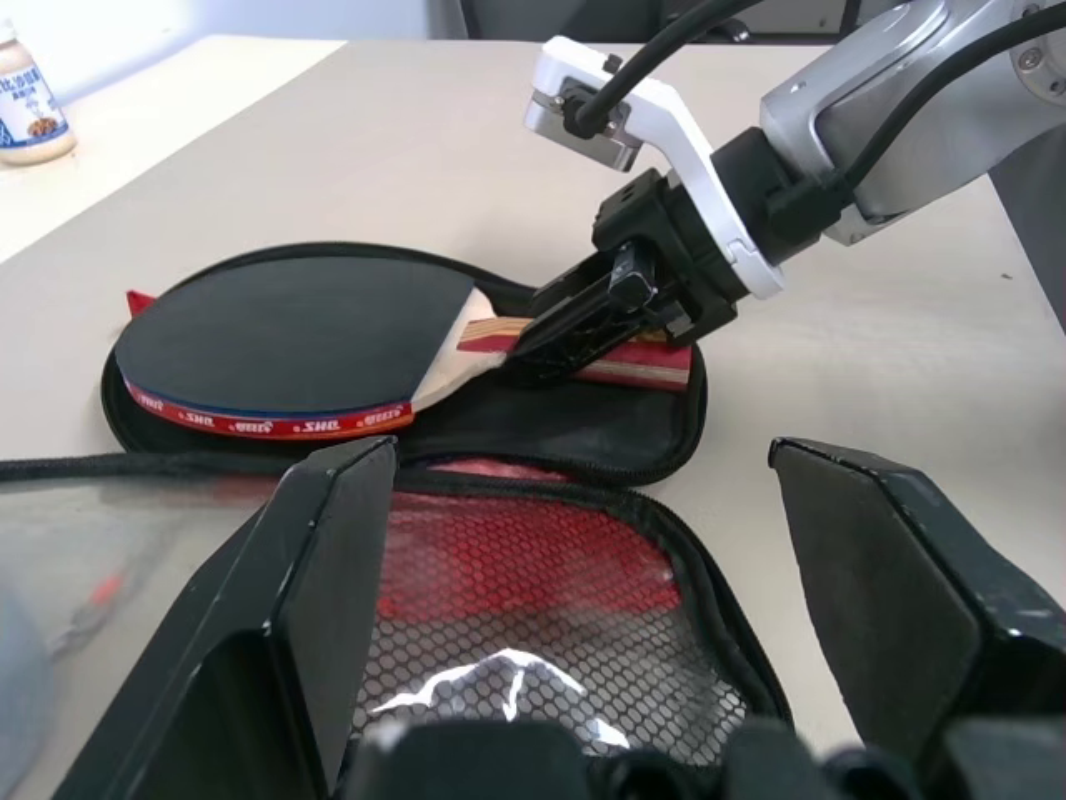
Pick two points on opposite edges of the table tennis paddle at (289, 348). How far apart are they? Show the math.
Actual size ≈ 17.5 cm
Edge pixels: (115, 348), (508, 348)
Size in the image = 508 - 115 = 393 px
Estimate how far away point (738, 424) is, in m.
0.27
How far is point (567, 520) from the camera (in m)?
0.22
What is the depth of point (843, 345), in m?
0.30
